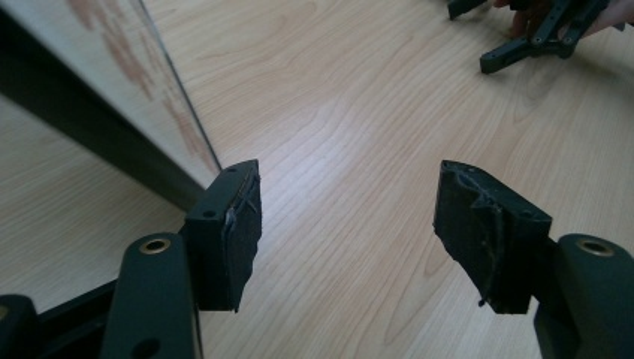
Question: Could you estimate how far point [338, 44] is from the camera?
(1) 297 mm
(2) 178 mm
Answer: 1

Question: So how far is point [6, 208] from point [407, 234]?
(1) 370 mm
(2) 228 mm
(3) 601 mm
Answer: 2

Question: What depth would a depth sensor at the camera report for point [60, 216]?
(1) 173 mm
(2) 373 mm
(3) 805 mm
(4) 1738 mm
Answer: 1

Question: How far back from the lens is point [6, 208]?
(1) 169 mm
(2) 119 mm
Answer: 1

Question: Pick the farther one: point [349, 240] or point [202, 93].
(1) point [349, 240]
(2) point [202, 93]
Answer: 2

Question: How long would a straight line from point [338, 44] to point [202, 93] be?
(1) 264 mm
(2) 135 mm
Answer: 2

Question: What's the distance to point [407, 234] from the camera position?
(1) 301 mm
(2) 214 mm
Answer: 2

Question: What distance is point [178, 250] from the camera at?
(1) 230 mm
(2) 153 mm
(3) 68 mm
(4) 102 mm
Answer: 3

